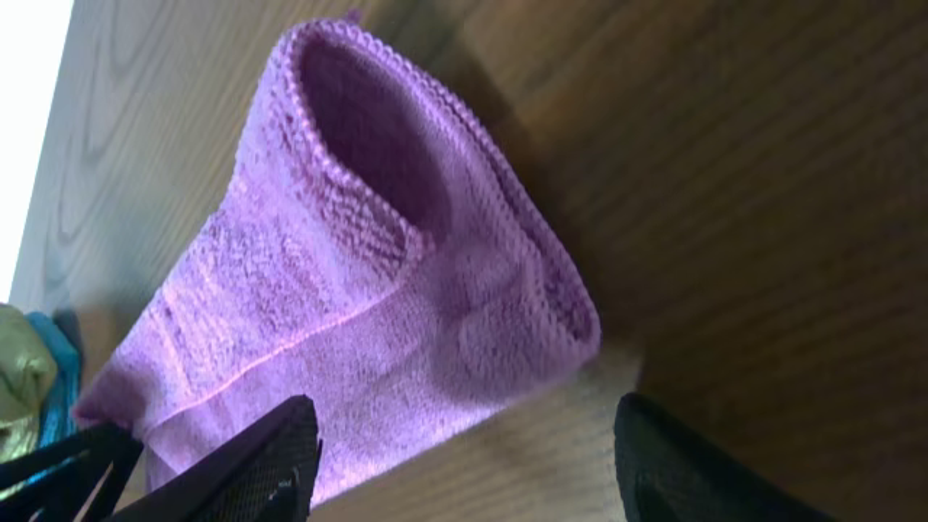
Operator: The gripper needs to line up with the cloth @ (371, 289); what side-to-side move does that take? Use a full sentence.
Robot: The left/right displacement of the cloth @ (371, 289) relative to the tool tip is 0.9 inches to the left.
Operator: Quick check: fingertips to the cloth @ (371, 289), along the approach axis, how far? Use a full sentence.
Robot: The along-axis distance from the fingertips to the cloth @ (371, 289) works out to 1.6 inches.
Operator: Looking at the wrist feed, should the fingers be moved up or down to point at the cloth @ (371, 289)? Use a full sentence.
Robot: To point right at the cloth @ (371, 289), the image-frame shift for the gripper is up.
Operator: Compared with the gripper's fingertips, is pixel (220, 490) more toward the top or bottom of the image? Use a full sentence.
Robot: Pixel (220, 490) is nearer the bottom of the image than the gripper's fingertips.
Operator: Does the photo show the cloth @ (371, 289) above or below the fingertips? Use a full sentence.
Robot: The cloth @ (371, 289) appears above the fingertips in the photo.
